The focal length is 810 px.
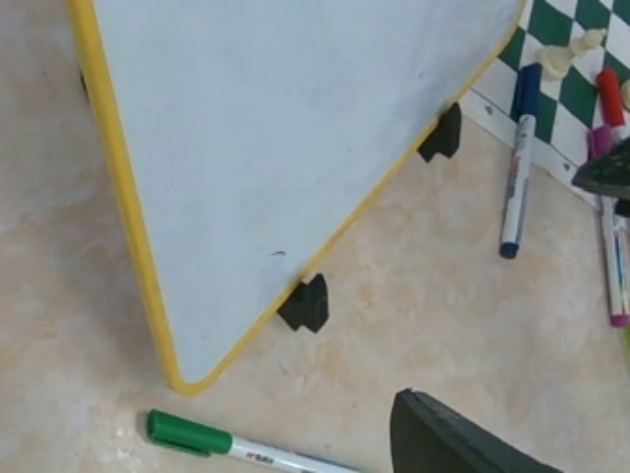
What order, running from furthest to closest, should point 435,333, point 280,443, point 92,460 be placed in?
point 435,333 > point 280,443 > point 92,460

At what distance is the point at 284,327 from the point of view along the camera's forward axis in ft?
1.377

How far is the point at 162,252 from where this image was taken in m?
0.291

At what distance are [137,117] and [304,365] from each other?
206 millimetres

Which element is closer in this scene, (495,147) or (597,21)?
(495,147)

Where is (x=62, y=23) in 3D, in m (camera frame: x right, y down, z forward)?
(-0.124, -0.104, 0.391)

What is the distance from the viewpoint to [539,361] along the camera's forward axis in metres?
0.522

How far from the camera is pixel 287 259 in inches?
15.26

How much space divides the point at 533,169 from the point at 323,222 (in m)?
0.214

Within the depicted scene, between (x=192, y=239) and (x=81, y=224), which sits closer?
(x=192, y=239)

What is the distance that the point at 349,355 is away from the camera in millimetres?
439

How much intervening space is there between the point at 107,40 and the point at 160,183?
61 mm

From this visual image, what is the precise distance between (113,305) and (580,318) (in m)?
0.323

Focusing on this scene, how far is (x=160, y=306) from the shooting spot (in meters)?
0.304

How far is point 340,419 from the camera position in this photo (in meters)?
0.425

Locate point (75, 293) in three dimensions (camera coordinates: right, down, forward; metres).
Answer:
(-0.109, 0.026, 0.358)

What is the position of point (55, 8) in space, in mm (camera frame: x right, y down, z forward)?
(-127, -112, 391)

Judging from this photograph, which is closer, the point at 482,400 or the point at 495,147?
the point at 482,400

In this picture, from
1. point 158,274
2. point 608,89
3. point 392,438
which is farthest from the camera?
point 608,89

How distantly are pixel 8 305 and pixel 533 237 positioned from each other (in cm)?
34.4

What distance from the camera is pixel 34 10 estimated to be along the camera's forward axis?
0.385 meters

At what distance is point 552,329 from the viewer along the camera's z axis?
53.7 cm

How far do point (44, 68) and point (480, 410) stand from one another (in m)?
0.306
